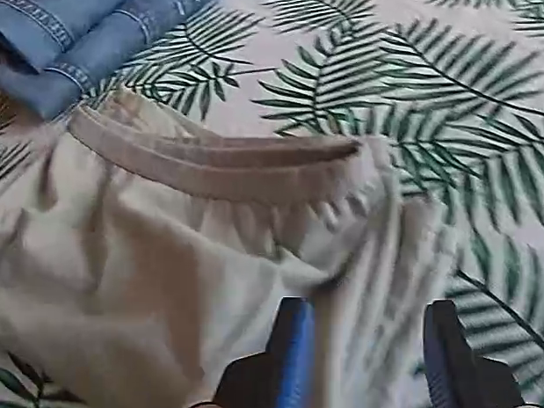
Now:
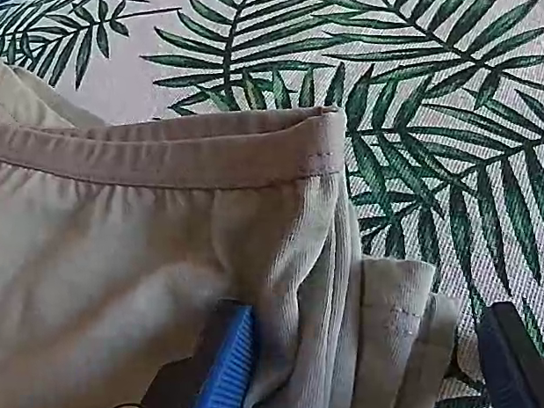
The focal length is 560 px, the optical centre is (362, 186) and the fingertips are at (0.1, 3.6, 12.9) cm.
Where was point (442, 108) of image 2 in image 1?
[461, 127]
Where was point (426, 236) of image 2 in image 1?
[446, 200]
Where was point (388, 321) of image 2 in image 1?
[414, 256]
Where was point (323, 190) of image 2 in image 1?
[369, 193]
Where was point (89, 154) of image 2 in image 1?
[200, 174]
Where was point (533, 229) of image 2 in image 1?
[517, 196]
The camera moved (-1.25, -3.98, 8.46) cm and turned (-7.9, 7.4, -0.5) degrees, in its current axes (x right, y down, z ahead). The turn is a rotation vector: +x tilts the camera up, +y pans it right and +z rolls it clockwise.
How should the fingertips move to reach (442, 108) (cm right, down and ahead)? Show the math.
In image 1: (461, 127)
Lens distortion: small
Without the rotation = (461, 127) rotated by (7.9, -7.4, 0.5) degrees = (390, 49)
Shift in y = 49 − 108 = -59 px
Pixels from centre = 49 − 186 = -137 px
Depth = (focal length × move down − pixels from centre × move ahead) / shift = (560 × (-3.98) − (-137) × 8.46) / (-59) = (-2228.8 − (-1159.02)) / (-59) = -1069.78 / (-59) = 18.1 cm
Right of the camera = (x − centre x) × depth / focal length = (442 − 362) × 18.1 / 560 = 2.6 cm
Down from the camera = (y − centre y) × depth / focal length = (108 − 186) × 18.1 / 560 = -2.5 cm
From the fingertips = (right, down, depth) − fingertips = (2.6, -2.5, 18.1) − (0.1, 3.6, 12.9) = (2.5, -6.1, 5.2) cm
Between the fingers? no
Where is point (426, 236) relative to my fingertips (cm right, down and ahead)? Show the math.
In image 1: (446, 200)
Lens distortion: small
Without the rotation = (446, 200) rotated by (7.9, -7.4, 0.5) degrees = (373, 123)
Shift in y = 123 − 236 = -113 px
Pixels from centre = 123 − 186 = -63 px
Depth = (focal length × move down − pixels from centre × move ahead) / shift = (560 × (-3.98) − (-63) × 8.46) / (-113) = (-2228.8 − (-532.98)) / (-113) = -1695.82 / (-113) = 15.0 cm
Right of the camera = (x − centre x) × depth / focal length = (426 − 362) × 15.0 / 560 = 1.7 cm
Down from the camera = (y − centre y) × depth / focal length = (236 − 186) × 15.0 / 560 = 1.3 cm
From the fingertips = (right, down, depth) − fingertips = (1.7, 1.3, 15.0) − (0.1, 3.6, 12.9) = (1.6, -2.3, 2.1) cm
Between the fingers? no
